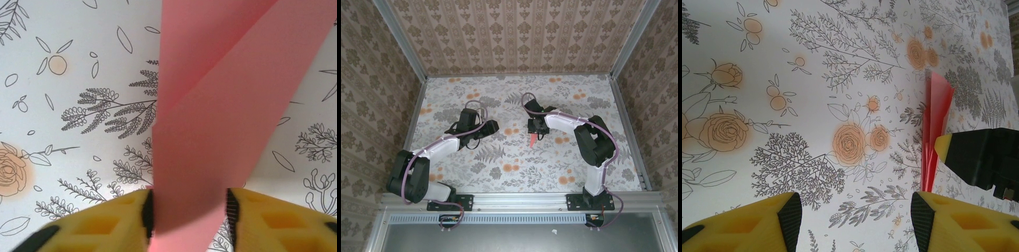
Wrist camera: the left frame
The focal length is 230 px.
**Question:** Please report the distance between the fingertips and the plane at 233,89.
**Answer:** 4.8 cm.

